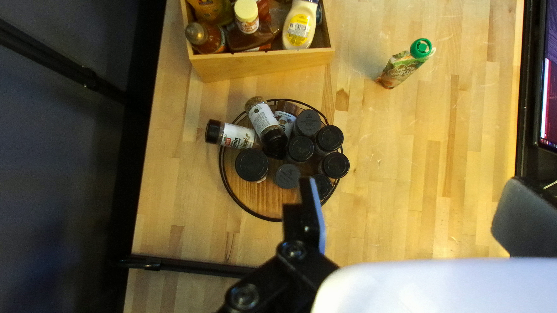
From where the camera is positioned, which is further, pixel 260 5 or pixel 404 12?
pixel 404 12

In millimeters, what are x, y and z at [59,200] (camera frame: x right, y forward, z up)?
(-438, 647, -88)

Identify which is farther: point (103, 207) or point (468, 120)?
point (103, 207)

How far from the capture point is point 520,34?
71.9 cm

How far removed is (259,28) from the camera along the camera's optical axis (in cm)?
56.5

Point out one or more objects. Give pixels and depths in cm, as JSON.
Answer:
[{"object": "round rack", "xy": [253, 195], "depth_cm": 66.1}]

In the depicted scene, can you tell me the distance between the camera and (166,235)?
2.179 ft

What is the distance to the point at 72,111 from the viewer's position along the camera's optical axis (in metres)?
0.672

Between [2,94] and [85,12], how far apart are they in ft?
0.929

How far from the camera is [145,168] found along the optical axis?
677mm

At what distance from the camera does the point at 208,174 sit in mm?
678

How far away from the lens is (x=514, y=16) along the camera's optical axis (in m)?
0.723

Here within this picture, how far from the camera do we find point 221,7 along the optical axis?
54.9cm

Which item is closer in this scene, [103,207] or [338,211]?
[338,211]

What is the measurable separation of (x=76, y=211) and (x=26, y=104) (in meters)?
0.252

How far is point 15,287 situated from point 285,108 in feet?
1.900

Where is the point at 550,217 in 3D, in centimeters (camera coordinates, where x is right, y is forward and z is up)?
(9.9, 12.2, -2.2)

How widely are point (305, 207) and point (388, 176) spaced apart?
0.602 m
